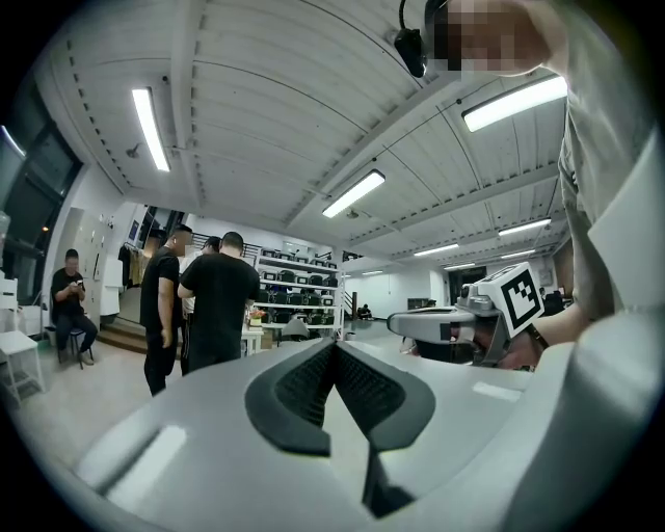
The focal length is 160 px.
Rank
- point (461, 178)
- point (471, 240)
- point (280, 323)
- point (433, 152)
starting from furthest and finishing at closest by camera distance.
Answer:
point (471, 240)
point (280, 323)
point (461, 178)
point (433, 152)

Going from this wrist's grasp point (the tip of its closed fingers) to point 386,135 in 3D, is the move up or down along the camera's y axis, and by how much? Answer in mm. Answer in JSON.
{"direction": "up", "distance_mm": 1332}

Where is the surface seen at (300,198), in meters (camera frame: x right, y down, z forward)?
(-0.568, -1.179, 2.802)

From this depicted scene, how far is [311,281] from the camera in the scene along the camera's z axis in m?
3.356

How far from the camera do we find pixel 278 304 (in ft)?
9.213

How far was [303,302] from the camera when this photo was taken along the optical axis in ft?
10.281

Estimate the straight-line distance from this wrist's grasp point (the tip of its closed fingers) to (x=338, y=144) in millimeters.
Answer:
2120

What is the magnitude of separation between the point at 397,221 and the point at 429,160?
1794 millimetres

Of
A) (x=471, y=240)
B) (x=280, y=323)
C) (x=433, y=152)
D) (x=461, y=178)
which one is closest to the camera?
(x=433, y=152)

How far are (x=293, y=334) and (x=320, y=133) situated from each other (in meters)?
2.999

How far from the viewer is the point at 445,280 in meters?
5.158

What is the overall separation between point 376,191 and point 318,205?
3.728ft

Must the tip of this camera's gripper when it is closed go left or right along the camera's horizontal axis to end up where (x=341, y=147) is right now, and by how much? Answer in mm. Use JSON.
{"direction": "right", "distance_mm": 117}

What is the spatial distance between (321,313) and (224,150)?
3.517 meters

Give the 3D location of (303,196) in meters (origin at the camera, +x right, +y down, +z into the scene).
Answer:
(-0.496, -1.186, 2.725)

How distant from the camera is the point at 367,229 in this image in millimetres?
3872

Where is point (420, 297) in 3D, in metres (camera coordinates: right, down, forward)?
(3.043, 1.235, 4.865)

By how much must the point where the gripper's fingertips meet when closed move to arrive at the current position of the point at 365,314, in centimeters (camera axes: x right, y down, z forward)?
(131.5, 199.6, 572.4)

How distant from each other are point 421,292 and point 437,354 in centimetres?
559.6

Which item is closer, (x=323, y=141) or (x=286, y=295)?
(x=323, y=141)

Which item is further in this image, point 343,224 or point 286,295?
point 343,224

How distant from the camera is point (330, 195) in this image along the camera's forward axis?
104.08 inches

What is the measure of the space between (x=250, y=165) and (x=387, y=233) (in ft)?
10.168

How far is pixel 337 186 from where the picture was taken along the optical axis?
7.940 feet

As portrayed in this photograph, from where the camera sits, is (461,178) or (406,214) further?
(406,214)

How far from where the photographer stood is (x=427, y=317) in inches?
6.64

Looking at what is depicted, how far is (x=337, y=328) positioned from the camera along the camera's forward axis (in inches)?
142.85
